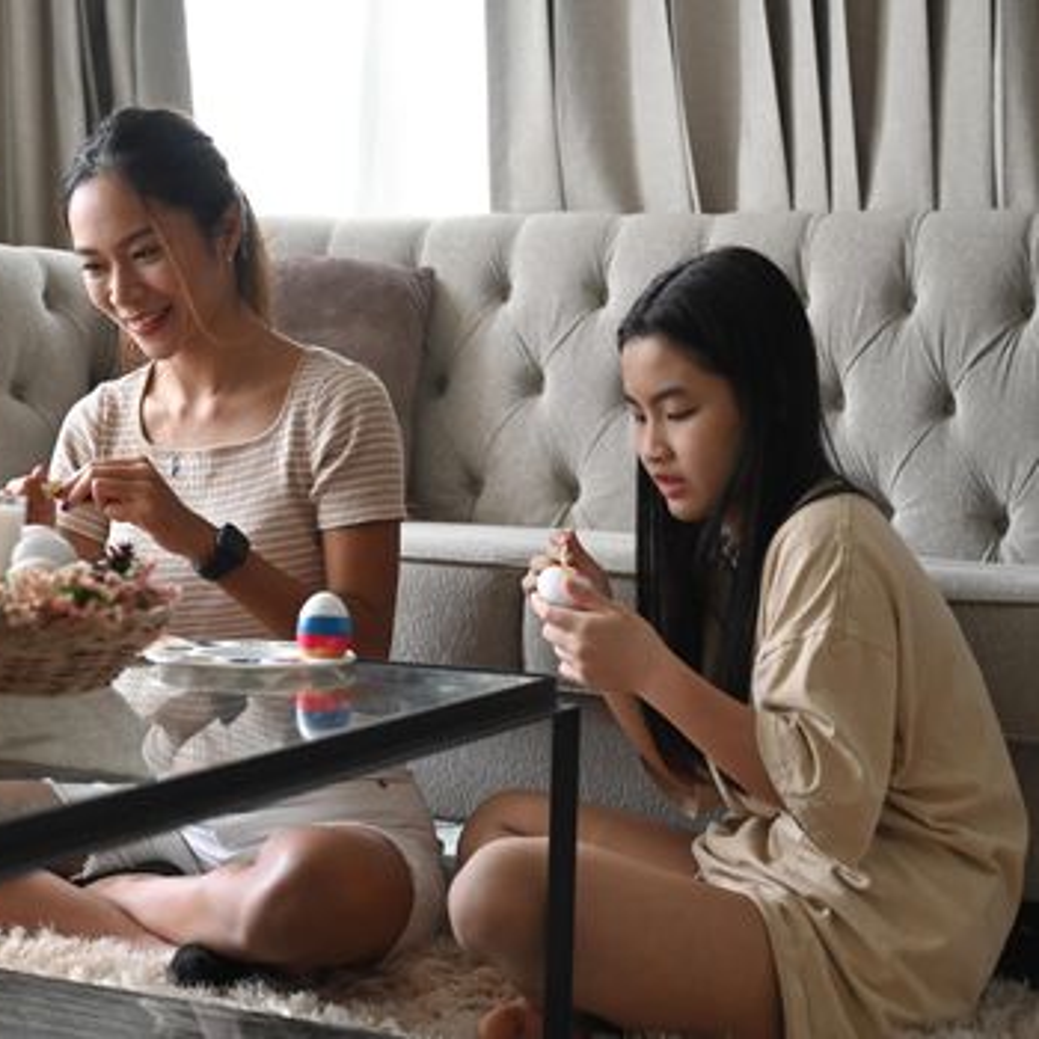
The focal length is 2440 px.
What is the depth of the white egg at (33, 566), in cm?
182.0
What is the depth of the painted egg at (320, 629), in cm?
195.4
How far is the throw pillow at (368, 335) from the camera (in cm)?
341.8
